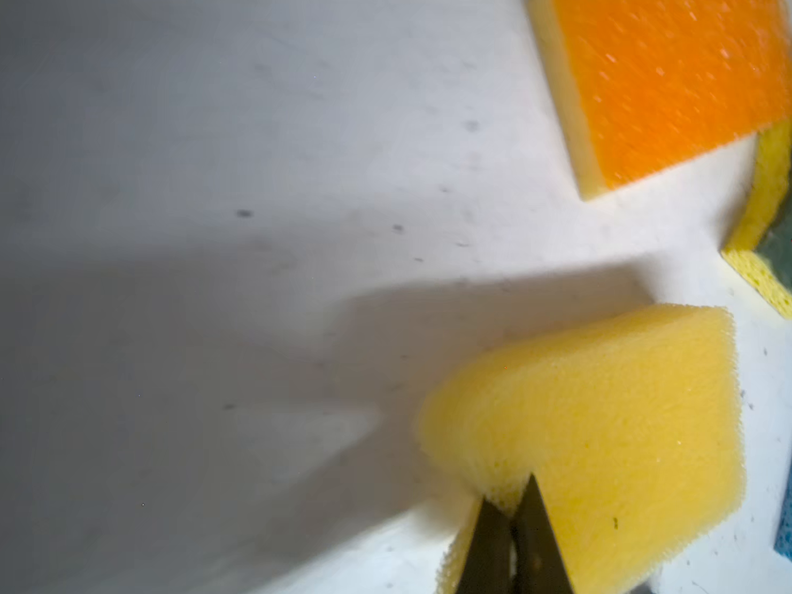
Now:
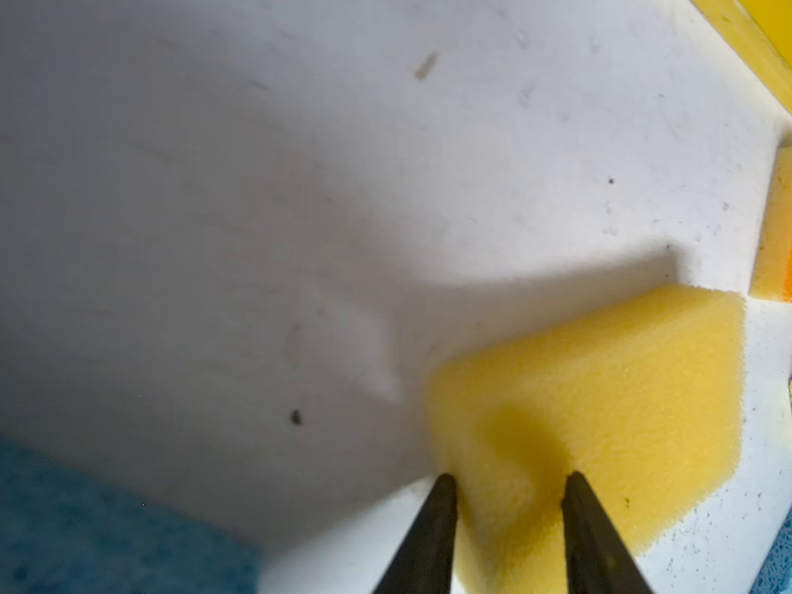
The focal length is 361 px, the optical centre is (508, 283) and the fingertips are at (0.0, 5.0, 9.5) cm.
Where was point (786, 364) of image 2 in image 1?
[705, 235]
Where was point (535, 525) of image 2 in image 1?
out of view
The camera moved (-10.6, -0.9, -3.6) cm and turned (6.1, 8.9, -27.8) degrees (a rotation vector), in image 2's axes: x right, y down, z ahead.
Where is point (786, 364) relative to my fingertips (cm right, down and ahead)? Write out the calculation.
In image 1: (705, 235)
Lens distortion: small
Corrected for the turn = (705, 235) rotated by (-6.1, -8.9, 27.8) degrees = (631, 352)
Parallax in x = 631 - 786 = -155 px
Pixels from centre = 631 - 508 = 123 px
Depth = (focal length * move right - pixels from centre * move ahead) / parallax = (361 * (-10.6) - 123 * (-3.6)) / (-155) = (-3826.6 - (-442.8)) / (-155) = -3383.8 / (-155) = 21.8 cm
Right of the camera ≈ 16.8 cm
Down from the camera ≈ 4.6 cm
Offset = (right, down, depth) - fingertips = (16.8, 4.6, 21.8) - (0.0, 5.0, 9.5) = (16.8, -0.4, 12.3) cm
Between the fingers? no
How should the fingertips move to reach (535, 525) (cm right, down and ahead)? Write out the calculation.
In image 1: out of view, so can't triangulate
Estimated depth ≈ 9.2 cm
Right of the camera ≈ 0.7 cm
Down from the camera ≈ 5.8 cm
Offset = (right, down, depth) - fingertips = (0.7, 5.8, 9.2) - (0.0, 5.0, 9.5) = (0.7, 0.8, -0.3) cm
Between the fingers? yes
